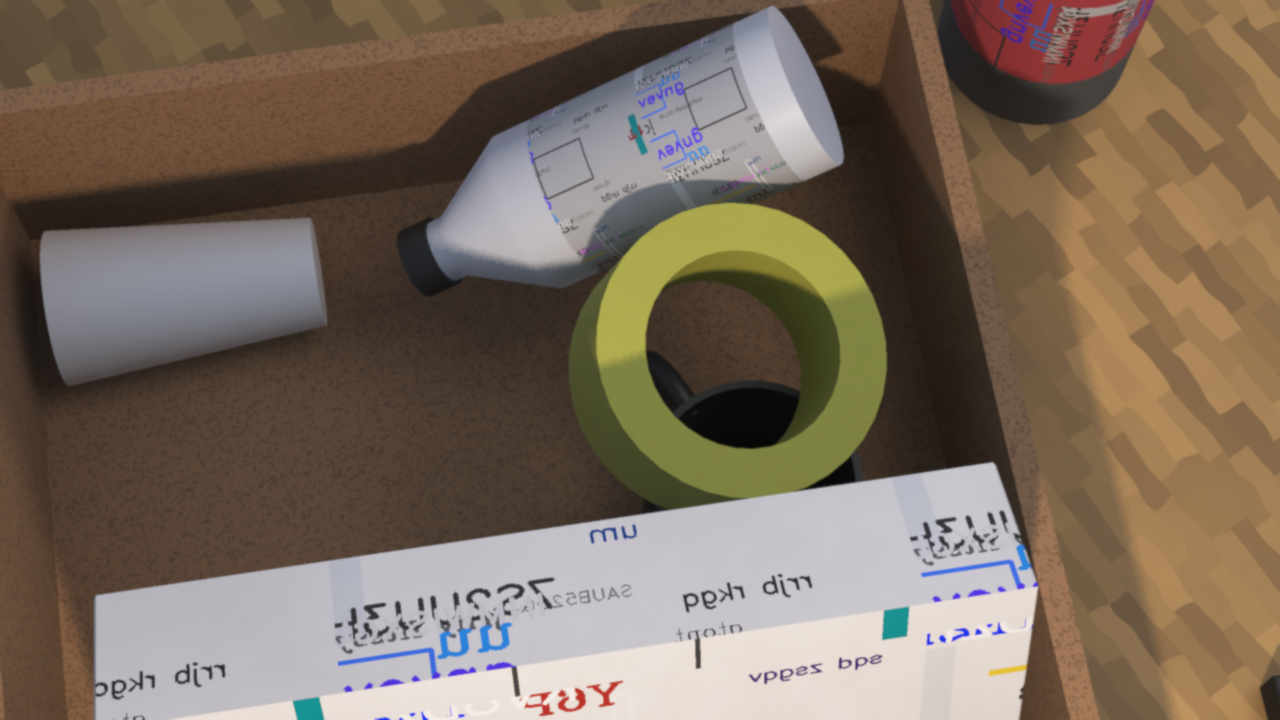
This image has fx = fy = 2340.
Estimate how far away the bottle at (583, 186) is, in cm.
93.6
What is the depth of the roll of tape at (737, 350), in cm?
88.9
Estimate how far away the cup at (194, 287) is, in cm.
95.1
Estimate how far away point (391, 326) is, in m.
1.024
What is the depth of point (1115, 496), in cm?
100.5
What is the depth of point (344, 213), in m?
1.043
